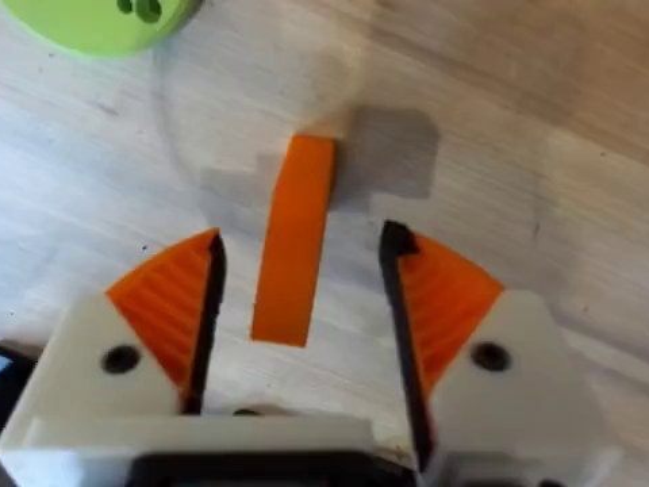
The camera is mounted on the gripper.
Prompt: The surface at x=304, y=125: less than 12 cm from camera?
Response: nope

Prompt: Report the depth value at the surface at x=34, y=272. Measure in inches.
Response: 10.8 in

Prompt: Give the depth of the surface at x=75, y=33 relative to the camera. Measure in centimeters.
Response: 18.9 cm

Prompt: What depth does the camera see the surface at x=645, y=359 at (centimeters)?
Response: 27.6 cm

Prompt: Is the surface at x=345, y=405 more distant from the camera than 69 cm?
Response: nope

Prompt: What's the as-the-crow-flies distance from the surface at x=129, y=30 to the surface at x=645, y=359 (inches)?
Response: 11.8 in

